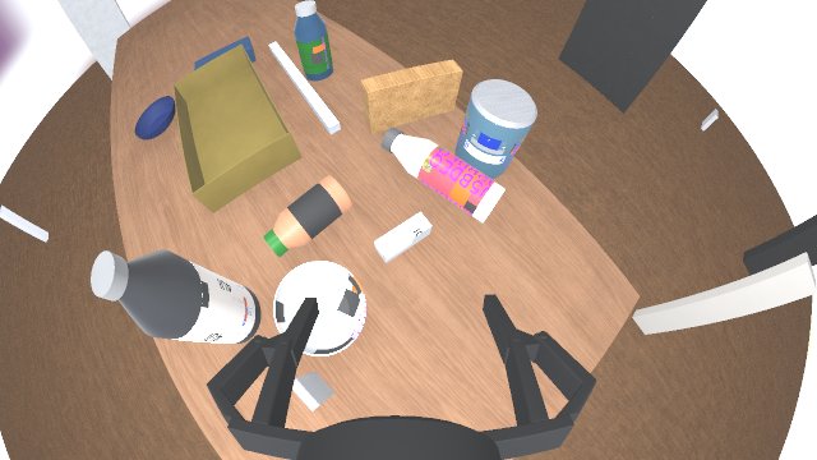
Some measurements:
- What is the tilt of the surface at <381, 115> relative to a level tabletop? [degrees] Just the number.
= 90
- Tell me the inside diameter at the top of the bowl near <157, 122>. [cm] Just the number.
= 9
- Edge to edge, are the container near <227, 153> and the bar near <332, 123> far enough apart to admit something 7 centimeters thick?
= no
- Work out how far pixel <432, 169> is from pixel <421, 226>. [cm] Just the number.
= 7
